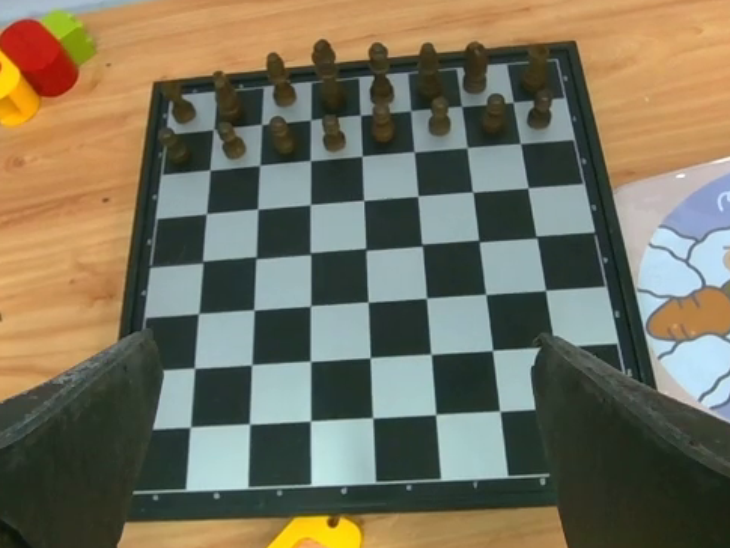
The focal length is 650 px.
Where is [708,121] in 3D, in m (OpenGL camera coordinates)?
(0.239, 0.107, -0.456)

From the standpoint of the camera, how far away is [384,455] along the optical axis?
357 mm

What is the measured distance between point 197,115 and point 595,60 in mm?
298

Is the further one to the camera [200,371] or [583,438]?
[200,371]

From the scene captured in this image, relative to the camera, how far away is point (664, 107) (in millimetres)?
464

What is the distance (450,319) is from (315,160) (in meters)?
0.147

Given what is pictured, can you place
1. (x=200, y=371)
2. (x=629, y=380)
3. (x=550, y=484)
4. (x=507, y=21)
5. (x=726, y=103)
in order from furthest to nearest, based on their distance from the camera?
(x=507, y=21)
(x=726, y=103)
(x=200, y=371)
(x=550, y=484)
(x=629, y=380)

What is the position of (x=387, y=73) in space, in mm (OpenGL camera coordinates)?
(16, 148, -479)

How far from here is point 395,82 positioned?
1.543 feet

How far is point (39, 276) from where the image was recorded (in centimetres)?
45.0

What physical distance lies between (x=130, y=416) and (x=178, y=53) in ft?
1.526

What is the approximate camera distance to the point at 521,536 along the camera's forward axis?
13.83 inches

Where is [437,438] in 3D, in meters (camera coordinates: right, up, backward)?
(0.039, -0.090, -0.358)

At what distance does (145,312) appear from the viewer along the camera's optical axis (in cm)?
40.7

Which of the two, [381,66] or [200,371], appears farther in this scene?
[381,66]

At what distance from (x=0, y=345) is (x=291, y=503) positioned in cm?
23.2

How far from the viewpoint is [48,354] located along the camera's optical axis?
423mm

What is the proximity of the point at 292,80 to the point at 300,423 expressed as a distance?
256mm

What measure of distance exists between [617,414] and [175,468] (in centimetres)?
31.0

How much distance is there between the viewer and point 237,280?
411 millimetres

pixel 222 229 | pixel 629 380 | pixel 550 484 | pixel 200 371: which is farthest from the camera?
pixel 222 229

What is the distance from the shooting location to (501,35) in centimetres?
50.7

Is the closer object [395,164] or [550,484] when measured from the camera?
[550,484]
